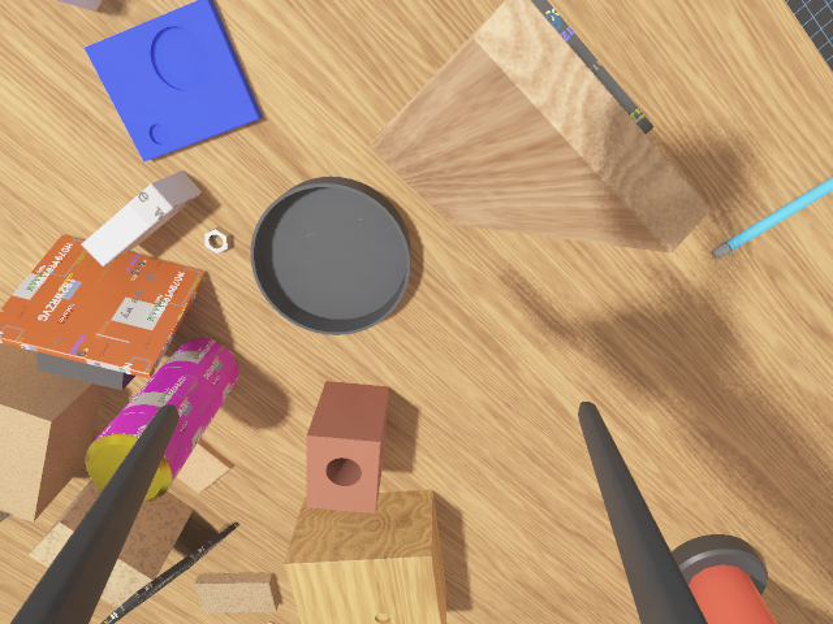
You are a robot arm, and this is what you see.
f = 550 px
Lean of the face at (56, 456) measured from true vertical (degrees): 0
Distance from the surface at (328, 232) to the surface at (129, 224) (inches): 5.1
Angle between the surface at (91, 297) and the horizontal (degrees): 64
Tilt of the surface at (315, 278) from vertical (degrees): 90
